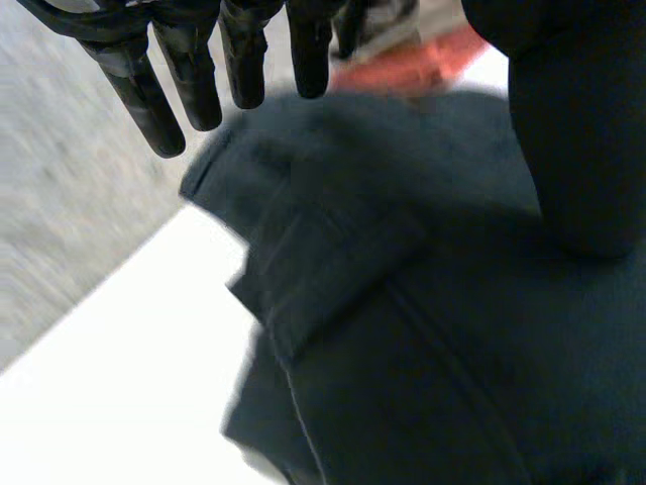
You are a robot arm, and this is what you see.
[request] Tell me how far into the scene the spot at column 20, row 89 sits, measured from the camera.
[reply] 481mm
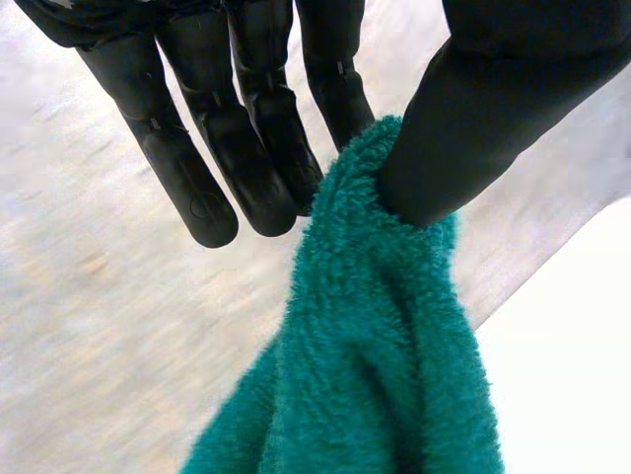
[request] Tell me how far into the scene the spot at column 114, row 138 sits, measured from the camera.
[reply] 522mm
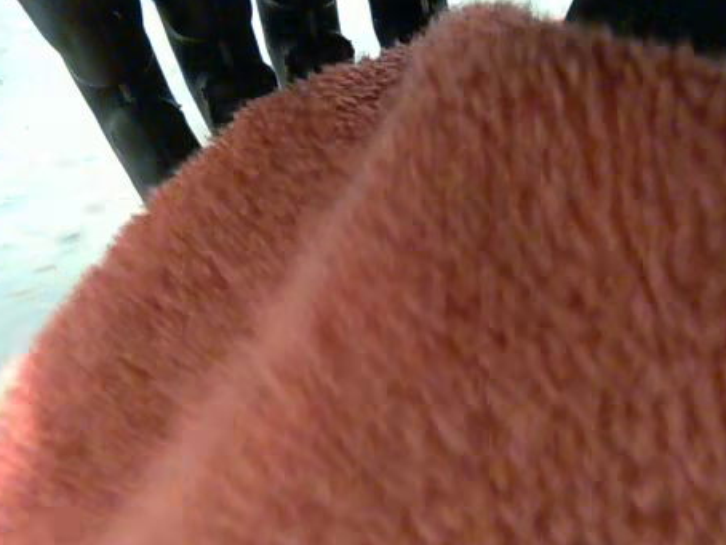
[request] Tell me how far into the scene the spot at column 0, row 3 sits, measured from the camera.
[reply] 725mm
